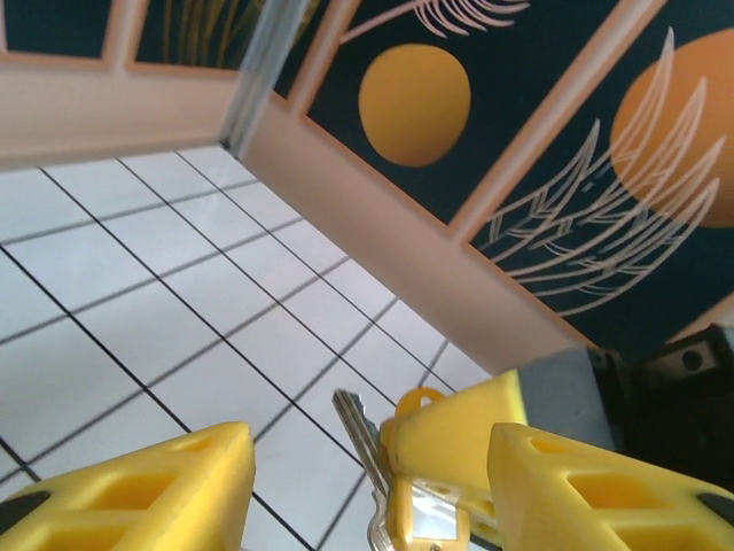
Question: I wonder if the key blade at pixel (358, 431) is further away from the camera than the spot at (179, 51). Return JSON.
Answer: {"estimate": false}

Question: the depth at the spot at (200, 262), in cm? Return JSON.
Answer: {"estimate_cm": 54.0}

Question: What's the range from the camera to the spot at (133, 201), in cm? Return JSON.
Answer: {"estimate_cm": 55.8}

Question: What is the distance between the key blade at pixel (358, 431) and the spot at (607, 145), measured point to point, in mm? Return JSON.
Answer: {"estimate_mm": 612}

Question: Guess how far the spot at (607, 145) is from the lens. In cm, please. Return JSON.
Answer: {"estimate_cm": 59.7}

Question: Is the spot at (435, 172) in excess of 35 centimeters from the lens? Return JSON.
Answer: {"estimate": true}

